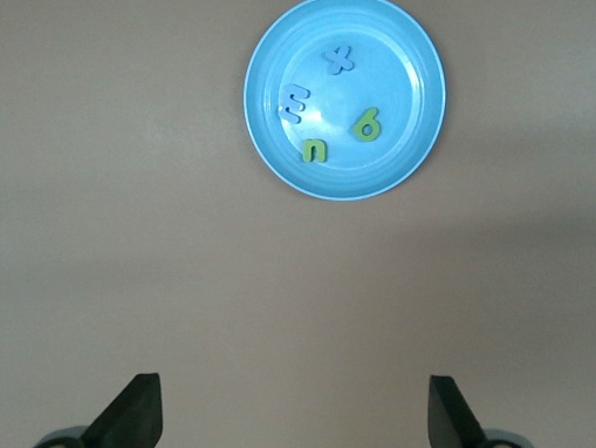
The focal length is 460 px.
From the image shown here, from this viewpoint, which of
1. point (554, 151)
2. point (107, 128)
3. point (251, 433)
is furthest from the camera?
point (251, 433)

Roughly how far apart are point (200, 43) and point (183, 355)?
1.177 feet

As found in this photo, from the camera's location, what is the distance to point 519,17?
0.43m

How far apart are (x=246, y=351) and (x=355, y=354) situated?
5.10 inches

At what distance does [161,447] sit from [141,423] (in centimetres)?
52.2

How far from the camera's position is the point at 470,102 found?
0.45 m

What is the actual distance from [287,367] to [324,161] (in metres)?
0.25

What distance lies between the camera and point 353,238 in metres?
0.50

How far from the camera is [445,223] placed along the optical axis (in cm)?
48.0

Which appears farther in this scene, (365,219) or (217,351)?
(217,351)

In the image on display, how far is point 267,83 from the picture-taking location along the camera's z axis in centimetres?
47.0

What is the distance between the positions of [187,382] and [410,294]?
0.960 feet

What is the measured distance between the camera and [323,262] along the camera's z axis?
0.51 m

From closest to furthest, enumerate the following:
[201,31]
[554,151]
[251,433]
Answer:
1. [554,151]
2. [201,31]
3. [251,433]

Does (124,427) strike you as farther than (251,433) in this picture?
No

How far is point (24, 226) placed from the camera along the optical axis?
0.56 metres

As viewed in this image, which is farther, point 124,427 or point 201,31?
point 201,31

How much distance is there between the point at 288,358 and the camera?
0.54 m

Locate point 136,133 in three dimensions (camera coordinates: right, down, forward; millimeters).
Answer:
(-178, -100, 513)

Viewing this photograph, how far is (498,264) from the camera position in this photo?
1.574 feet

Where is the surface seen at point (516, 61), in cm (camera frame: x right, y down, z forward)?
(21.8, -16.2, 43.9)

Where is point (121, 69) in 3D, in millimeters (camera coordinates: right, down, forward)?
(-191, -167, 502)

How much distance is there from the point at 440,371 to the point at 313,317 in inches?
6.30
